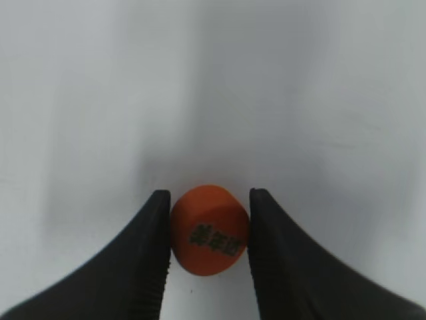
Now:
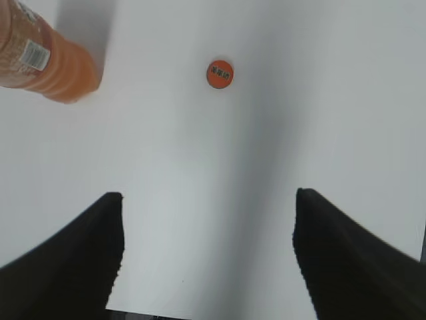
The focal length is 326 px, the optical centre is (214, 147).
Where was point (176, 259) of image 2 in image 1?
out of view
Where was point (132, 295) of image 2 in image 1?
out of view
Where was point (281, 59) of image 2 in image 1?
[336, 167]
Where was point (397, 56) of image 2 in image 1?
out of view
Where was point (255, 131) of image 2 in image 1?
out of view
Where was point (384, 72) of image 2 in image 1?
out of view
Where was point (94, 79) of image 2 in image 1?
out of view
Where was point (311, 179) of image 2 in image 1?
out of view
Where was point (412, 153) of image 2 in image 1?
out of view
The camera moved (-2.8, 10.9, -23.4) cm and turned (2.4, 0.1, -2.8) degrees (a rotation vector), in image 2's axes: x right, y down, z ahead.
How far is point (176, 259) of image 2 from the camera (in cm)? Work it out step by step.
In image 1: out of view, so can't triangulate
Estimated depth ≈ 35.6 cm
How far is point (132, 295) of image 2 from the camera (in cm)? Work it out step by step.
In image 1: out of view, so can't triangulate
Estimated depth ≈ 35.5 cm
